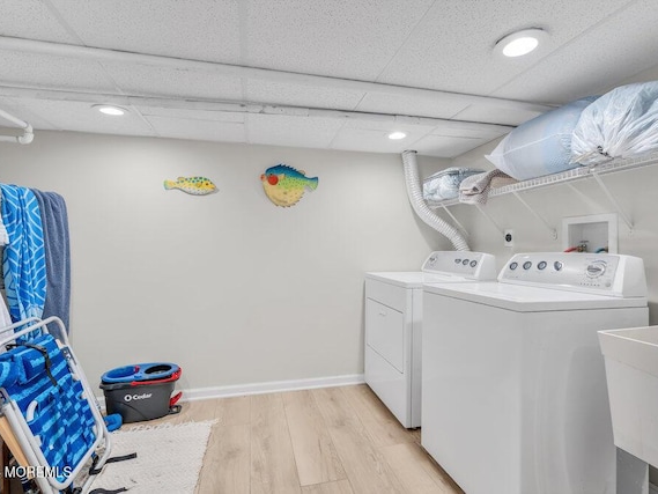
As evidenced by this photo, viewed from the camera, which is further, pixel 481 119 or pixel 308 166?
pixel 308 166

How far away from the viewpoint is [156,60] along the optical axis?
150cm

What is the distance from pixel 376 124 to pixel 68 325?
101 inches

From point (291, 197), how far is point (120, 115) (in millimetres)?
1321

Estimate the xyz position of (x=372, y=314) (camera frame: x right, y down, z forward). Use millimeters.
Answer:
(369, 563, 2733)

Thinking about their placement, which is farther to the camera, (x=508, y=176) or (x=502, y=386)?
(x=508, y=176)

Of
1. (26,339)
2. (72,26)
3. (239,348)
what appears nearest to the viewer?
(72,26)

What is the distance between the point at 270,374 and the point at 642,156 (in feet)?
8.88

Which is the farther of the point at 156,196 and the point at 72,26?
the point at 156,196

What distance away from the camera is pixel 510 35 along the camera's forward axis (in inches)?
53.5

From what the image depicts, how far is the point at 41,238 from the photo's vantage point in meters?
1.94

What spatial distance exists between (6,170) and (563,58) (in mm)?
3567

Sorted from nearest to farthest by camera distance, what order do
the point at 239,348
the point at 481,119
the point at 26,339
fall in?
the point at 26,339
the point at 481,119
the point at 239,348

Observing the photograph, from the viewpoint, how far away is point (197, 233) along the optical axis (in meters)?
2.66

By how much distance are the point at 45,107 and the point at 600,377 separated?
326 centimetres

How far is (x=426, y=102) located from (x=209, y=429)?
8.38 ft

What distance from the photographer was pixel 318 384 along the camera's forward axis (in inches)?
113

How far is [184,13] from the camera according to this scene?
1.24 meters

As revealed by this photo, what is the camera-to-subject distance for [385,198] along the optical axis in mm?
3019

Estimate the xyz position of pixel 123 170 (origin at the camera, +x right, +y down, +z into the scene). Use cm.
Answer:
(-161, -60, 253)

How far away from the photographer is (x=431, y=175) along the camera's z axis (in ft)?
9.78

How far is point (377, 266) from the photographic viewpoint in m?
3.00

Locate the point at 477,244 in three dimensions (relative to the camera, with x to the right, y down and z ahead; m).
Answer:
(1.31, -0.02, 2.88)
